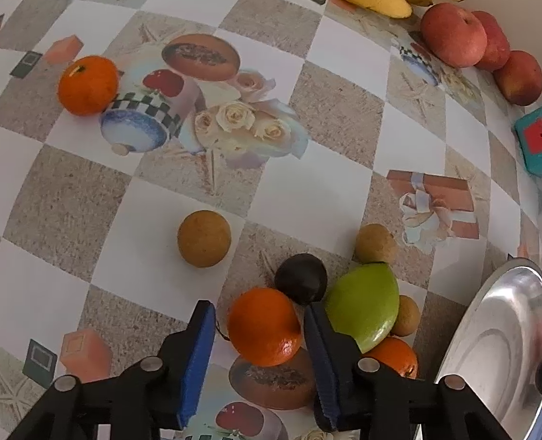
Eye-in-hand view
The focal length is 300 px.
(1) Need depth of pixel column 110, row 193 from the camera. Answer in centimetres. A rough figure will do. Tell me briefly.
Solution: The distance from the camera to pixel column 110, row 193 is 14 centimetres.
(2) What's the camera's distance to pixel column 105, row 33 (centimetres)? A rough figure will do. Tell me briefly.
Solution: Looking through the camera, pixel column 105, row 33 is about 16 centimetres away.
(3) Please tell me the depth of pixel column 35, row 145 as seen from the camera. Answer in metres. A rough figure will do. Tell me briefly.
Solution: The camera sees pixel column 35, row 145 at a depth of 0.13 metres.
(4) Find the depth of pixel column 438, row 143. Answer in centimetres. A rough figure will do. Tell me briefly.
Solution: The distance between the lens and pixel column 438, row 143 is 21 centimetres.
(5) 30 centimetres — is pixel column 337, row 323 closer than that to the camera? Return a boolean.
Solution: True
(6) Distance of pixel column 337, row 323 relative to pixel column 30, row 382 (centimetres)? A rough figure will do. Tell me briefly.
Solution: From pixel column 30, row 382 to pixel column 337, row 323 it is 17 centimetres.
